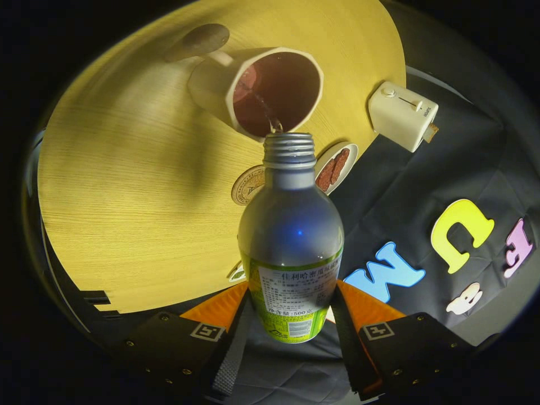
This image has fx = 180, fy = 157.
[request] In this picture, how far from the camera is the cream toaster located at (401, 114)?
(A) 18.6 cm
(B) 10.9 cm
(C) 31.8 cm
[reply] C
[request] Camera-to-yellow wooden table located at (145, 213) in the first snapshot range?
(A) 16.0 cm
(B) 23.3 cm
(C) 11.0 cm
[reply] B
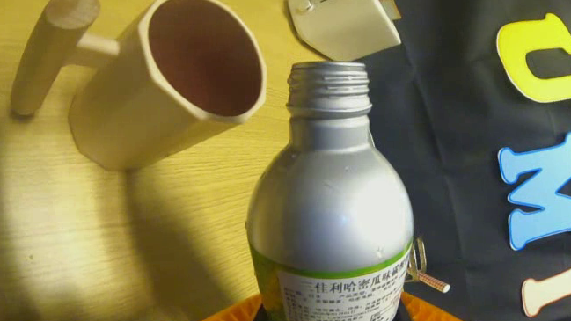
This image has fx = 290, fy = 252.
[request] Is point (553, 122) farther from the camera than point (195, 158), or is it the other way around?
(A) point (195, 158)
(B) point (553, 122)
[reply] B
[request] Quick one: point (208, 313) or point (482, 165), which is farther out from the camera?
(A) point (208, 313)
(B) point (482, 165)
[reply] B
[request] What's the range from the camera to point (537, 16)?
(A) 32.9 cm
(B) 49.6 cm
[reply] B
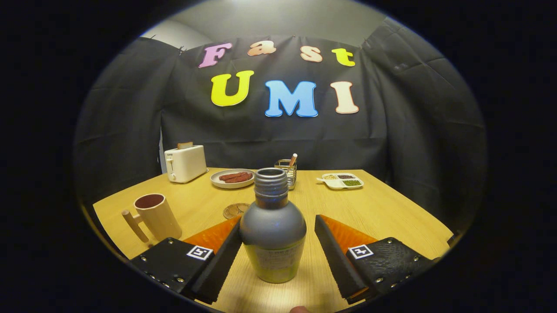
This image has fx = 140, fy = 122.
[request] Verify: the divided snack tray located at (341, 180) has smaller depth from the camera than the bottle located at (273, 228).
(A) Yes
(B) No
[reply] B
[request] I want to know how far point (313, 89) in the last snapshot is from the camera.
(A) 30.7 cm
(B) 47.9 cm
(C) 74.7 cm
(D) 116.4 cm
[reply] C
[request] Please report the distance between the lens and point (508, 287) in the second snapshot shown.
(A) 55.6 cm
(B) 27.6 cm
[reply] A
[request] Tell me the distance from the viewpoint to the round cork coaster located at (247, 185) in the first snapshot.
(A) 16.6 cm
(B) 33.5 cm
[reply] B
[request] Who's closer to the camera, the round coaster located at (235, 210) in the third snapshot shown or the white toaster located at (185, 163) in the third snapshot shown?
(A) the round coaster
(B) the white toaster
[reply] A
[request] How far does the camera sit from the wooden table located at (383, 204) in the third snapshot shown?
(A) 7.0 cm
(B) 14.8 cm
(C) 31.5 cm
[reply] C
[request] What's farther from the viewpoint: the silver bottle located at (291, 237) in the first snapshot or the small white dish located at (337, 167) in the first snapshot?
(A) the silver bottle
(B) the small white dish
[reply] B
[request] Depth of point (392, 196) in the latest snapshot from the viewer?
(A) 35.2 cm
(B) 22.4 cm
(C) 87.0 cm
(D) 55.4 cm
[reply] A
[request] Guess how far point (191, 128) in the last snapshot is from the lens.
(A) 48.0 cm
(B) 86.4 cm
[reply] B
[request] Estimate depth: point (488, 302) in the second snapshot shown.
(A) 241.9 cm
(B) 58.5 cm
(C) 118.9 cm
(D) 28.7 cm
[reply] B
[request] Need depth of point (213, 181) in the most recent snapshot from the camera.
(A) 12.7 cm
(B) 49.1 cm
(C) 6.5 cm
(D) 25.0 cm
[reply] B
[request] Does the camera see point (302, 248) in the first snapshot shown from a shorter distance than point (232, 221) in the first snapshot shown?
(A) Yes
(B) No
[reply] A
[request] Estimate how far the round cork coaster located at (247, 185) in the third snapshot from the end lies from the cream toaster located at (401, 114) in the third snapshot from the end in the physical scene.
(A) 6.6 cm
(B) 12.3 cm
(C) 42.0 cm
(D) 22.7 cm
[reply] C
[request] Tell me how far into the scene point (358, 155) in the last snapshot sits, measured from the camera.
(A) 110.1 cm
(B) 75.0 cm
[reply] B
